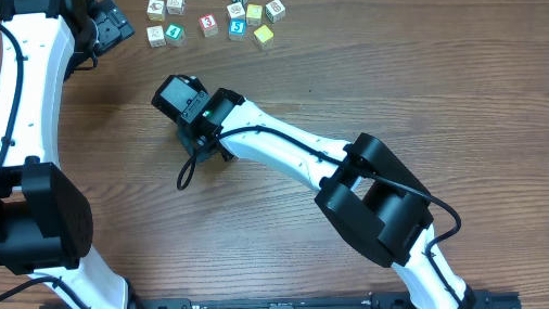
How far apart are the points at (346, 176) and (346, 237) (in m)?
0.071
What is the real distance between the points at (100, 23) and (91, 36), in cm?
6.1
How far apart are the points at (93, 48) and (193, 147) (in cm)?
22.4
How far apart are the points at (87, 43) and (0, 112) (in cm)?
22.9
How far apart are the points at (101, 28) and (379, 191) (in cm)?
45.6
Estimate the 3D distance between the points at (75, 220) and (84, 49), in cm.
29.1
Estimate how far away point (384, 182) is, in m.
0.539
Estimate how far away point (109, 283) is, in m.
0.640
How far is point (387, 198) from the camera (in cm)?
52.5
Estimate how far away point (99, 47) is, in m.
0.722
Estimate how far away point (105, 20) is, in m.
0.726
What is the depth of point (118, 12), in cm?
75.0
